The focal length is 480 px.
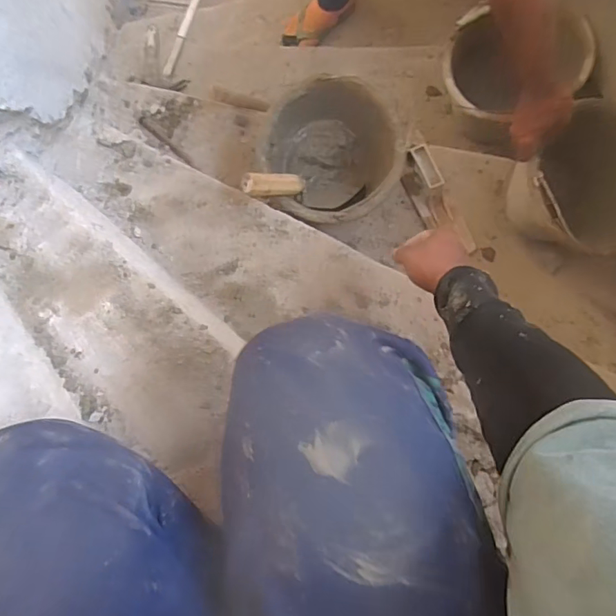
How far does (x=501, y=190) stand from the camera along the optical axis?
967mm

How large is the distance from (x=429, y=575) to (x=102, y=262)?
53.6cm

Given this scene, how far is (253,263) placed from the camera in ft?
2.678

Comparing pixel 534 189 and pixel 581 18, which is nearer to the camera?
pixel 534 189

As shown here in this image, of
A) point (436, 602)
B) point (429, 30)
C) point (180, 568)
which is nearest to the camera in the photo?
point (436, 602)

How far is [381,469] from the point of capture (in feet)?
1.002

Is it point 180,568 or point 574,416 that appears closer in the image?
point 574,416

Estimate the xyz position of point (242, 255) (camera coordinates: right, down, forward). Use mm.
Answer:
(-112, -90, 815)

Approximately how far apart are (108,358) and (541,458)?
52.8cm

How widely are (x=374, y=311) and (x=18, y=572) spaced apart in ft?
1.953

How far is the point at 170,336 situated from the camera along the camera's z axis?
2.090 ft

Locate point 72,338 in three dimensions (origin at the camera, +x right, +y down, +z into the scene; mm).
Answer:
(-311, 40, 637)

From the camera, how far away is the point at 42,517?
33.5cm

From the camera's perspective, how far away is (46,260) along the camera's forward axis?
0.641m

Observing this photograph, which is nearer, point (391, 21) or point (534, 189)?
point (534, 189)

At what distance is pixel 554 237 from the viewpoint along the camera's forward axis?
81.4cm

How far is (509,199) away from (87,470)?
0.839 meters

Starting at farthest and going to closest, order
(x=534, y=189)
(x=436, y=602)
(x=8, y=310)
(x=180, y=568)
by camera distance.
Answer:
(x=534, y=189) > (x=8, y=310) > (x=180, y=568) > (x=436, y=602)

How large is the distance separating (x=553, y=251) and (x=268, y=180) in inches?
21.26

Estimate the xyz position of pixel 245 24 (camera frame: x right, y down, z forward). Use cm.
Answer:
(-18.8, -85.5, 145.0)

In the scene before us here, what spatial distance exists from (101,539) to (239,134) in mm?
871

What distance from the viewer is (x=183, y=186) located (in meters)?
0.829

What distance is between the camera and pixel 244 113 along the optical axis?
39.82 inches
